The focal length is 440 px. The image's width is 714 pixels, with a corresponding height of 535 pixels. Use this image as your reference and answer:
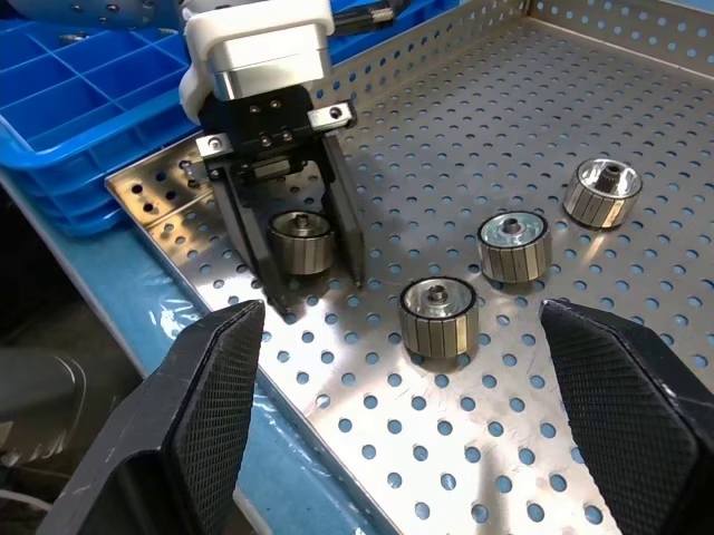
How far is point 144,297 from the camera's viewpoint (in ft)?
0.763

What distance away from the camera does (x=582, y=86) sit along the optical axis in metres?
0.325

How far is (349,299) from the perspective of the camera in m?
0.222

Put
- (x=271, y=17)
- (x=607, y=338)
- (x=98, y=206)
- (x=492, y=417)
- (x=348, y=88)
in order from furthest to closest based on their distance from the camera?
(x=348, y=88), (x=98, y=206), (x=492, y=417), (x=271, y=17), (x=607, y=338)

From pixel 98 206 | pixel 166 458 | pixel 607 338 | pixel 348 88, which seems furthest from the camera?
pixel 348 88

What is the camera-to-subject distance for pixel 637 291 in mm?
212

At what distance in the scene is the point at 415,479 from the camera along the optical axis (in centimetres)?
16.5

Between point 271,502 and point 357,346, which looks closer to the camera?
point 271,502

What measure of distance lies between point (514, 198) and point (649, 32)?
8.50 inches

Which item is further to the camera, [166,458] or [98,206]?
[98,206]

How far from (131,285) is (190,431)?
20.0cm

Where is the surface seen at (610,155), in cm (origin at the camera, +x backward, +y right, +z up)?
(-27.7, 16.7, 7.2)

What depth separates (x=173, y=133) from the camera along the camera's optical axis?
24.9 cm

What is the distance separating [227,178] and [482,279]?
0.137 meters

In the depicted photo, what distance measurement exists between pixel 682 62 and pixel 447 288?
0.977 feet

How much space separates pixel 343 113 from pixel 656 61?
28.9 centimetres

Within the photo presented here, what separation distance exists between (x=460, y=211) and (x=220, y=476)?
212 mm

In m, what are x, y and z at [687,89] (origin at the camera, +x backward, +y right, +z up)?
(-0.310, 0.243, 0.128)

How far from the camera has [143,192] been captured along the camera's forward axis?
0.250 metres

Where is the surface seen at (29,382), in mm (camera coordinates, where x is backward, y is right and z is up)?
(-333, -246, -89)

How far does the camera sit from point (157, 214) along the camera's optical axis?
26.0cm

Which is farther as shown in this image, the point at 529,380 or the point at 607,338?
the point at 529,380

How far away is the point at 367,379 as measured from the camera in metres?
0.192
